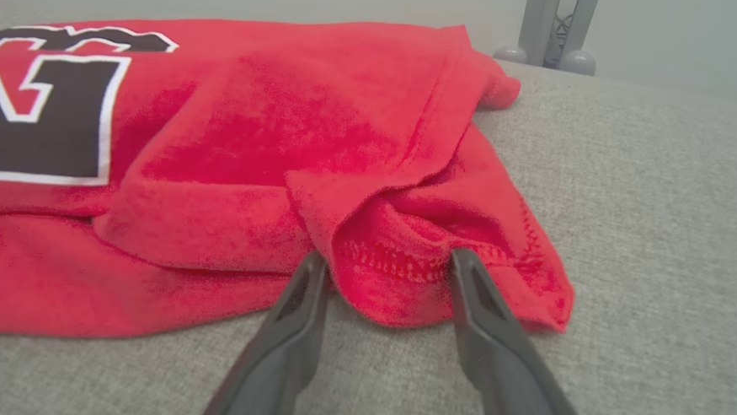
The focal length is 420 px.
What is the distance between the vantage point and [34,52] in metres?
0.135

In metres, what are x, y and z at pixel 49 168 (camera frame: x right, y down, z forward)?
(-0.088, -0.011, 0.117)

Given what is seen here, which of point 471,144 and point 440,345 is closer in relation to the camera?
point 440,345

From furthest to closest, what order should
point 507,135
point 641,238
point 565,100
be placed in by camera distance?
point 565,100
point 507,135
point 641,238

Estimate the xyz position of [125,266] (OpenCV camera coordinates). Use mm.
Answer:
(-66, 16, 114)

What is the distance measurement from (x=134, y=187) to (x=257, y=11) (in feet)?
1.702

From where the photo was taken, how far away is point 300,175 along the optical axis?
0.124m

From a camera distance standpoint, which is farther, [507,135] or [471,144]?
[507,135]

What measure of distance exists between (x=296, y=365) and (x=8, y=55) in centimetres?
13.4

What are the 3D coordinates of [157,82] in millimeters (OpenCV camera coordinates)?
(-62, -37, 125)

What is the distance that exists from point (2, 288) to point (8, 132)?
4.3cm

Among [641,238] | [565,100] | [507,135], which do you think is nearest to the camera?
[641,238]

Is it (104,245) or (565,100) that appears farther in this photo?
(565,100)

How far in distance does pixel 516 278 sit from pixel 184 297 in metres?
0.090

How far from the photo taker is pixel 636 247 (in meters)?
0.123

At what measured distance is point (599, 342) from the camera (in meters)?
0.101

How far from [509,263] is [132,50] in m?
0.142

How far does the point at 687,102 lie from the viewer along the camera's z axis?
7.84 inches

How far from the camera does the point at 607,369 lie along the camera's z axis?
0.096m

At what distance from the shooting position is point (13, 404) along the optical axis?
9.7 centimetres

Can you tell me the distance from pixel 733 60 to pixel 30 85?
22.38 inches

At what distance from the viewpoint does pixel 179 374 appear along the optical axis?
0.330 feet

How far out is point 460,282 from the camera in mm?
93
